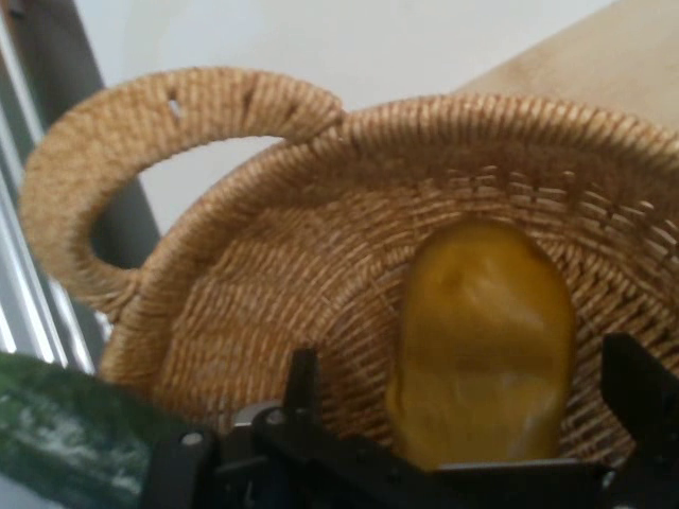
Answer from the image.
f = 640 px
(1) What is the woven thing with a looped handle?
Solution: A wicker basket
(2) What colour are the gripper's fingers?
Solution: The gripper's fingers are black.
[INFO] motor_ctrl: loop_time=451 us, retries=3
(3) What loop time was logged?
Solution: 451 us
(4) please estimate depth for the potato near (482, 340)
(in centimetres) Number only.
Solution: 19.6
(5) Does the basket wall near (244, 306) sit beyond the 10cm mark from the camera?
Solution: yes
(6) Compute the depth of the cucumber near (64, 439) in camera coordinates. (in centimetres) Number only.
Solution: 18.9
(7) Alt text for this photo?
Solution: A gripper reaches over a woven basket holding a yellow-brown, potato-like item, with a dark green vegetable beside it.
